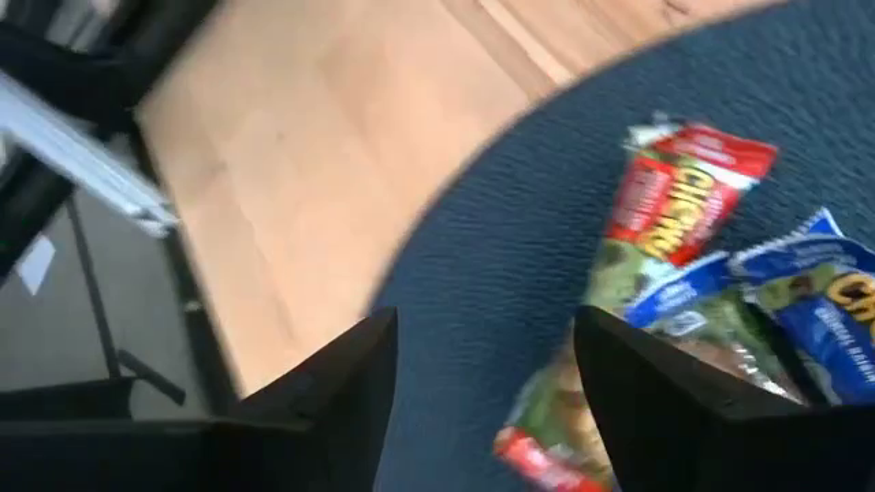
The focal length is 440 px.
Query: If you numbered the red bar @ (682, 185) and the blue bar @ (820, 308) from right to left, which would get number 1: the red bar @ (682, 185) or the blue bar @ (820, 308)?
Result: the blue bar
Query: Sweeping across the picture rightward, which of the blue bar @ (820, 308) or the red bar @ (682, 185) gets touched last?
Result: the blue bar
